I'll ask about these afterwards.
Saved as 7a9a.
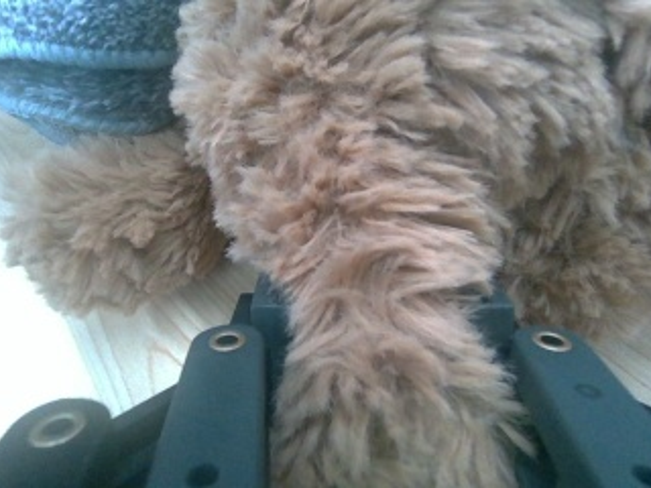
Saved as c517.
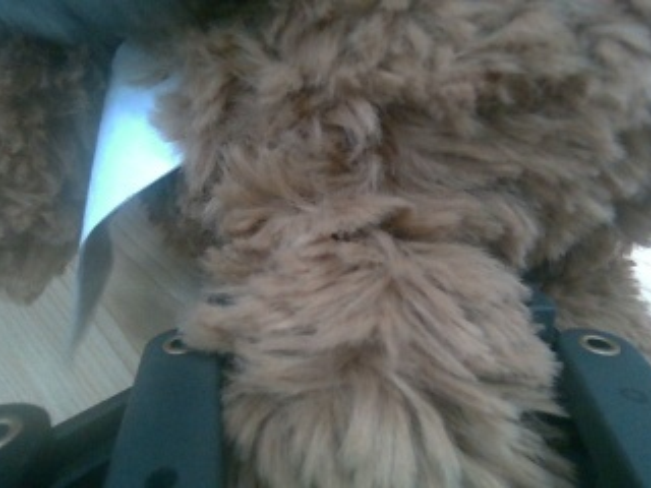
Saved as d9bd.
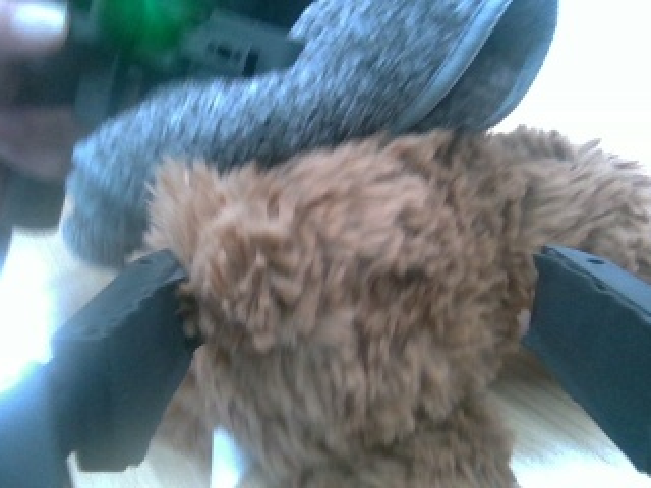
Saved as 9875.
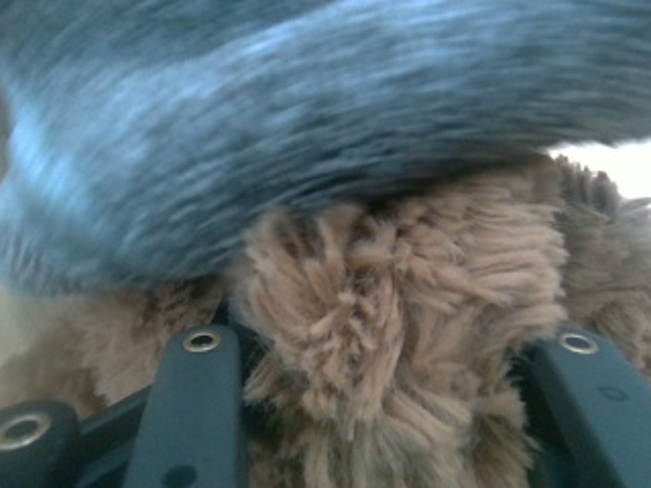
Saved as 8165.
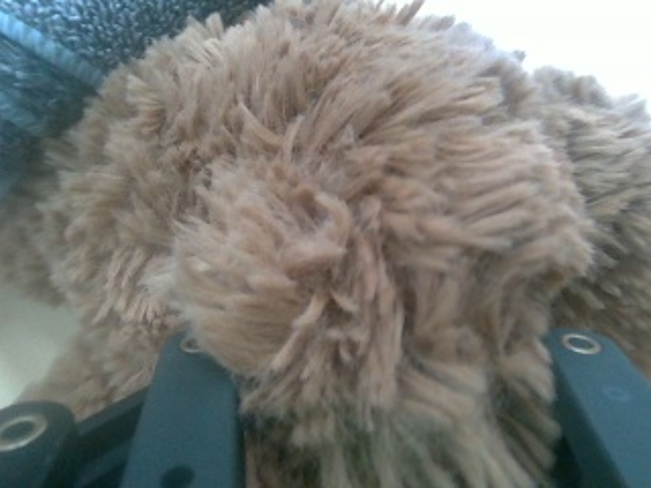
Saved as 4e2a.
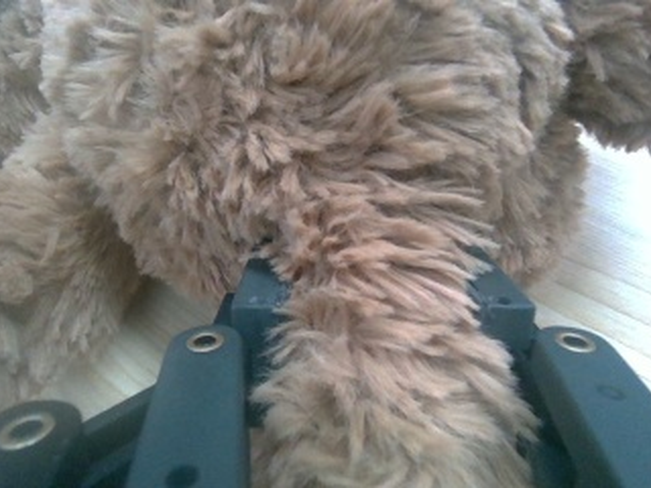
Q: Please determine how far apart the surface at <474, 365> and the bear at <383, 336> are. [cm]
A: ~1.5 centimeters.
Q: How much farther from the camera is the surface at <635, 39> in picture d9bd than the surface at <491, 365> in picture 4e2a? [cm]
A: 26.9 centimeters.
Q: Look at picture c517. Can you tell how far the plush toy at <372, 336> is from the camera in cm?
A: ~6.4 centimeters.
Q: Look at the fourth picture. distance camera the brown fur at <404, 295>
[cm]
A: ~7.1 centimeters.
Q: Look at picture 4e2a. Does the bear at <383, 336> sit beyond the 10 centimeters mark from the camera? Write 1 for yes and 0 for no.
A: 0
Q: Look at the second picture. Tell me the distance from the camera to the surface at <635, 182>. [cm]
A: ~7.3 centimeters.
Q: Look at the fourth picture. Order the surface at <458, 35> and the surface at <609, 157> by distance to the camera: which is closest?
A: The surface at <458, 35>.
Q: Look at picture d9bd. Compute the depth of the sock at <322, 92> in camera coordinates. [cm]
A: ~12.4 centimeters.
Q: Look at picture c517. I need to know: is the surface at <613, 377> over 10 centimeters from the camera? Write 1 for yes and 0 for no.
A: 0
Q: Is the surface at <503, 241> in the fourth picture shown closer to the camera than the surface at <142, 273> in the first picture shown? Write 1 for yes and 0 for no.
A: 1
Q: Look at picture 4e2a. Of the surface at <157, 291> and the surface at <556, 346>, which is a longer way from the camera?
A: The surface at <157, 291>.
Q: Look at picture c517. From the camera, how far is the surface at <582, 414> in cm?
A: ~6.2 centimeters.
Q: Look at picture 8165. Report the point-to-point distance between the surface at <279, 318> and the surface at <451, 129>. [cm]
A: ~4.1 centimeters.
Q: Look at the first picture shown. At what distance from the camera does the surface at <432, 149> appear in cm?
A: ~7.4 centimeters.
